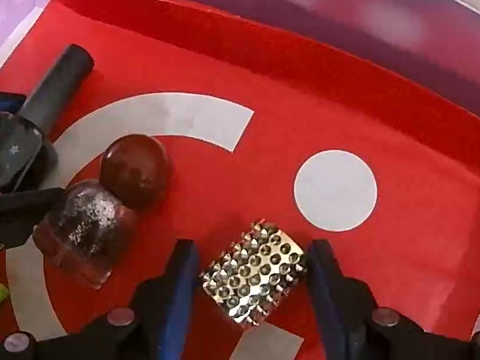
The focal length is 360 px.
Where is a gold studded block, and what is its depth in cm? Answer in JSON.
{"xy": [261, 266], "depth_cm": 10.8}
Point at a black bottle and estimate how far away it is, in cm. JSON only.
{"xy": [10, 155], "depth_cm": 11.7}
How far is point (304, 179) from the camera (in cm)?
13.9
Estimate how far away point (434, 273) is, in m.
0.12
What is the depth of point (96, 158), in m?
0.14
